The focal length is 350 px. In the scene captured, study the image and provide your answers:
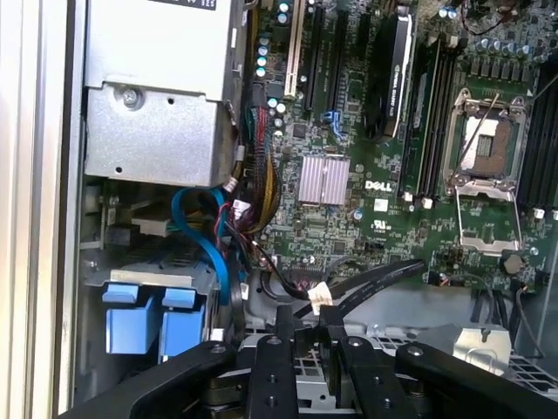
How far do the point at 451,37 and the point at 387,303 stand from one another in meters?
0.26

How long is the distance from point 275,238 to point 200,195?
98 mm

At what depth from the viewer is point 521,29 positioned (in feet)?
1.05

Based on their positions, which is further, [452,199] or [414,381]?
[452,199]

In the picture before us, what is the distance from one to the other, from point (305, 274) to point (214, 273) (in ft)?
0.40

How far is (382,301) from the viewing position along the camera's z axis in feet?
1.18

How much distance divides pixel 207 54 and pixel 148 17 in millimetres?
32

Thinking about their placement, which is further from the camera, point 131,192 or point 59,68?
point 131,192

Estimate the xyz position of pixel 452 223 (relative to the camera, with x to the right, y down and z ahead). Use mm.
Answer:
(172, 10, 340)

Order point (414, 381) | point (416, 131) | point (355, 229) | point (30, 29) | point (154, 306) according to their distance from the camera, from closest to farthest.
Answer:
point (414, 381)
point (30, 29)
point (154, 306)
point (416, 131)
point (355, 229)

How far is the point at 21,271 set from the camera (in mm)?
161

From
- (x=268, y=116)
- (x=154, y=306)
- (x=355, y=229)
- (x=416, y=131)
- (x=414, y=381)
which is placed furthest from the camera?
(x=355, y=229)

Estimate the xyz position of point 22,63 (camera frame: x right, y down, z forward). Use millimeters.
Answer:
(-116, -67, 153)

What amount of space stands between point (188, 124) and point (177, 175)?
0.084 ft

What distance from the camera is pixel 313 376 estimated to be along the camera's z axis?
27.3 cm

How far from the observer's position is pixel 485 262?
0.35 m

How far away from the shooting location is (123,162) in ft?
0.56

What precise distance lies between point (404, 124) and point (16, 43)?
0.29 metres

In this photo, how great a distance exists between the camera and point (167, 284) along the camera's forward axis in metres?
0.19

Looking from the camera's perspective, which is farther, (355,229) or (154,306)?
(355,229)

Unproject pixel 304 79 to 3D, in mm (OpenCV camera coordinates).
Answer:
(22, -116, 301)

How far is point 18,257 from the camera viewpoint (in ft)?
0.53

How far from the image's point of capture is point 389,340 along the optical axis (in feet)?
1.15
